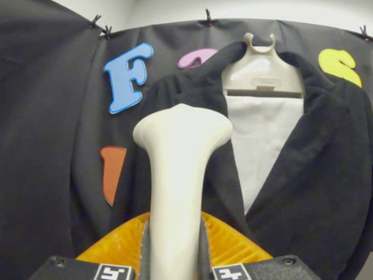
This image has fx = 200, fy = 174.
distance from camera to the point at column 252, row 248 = 89 millimetres
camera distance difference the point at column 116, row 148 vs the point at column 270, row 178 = 468 millimetres
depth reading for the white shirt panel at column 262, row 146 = 245 millimetres
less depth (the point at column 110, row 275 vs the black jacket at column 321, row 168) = the point at column 110, row 275
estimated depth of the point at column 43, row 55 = 593 millimetres
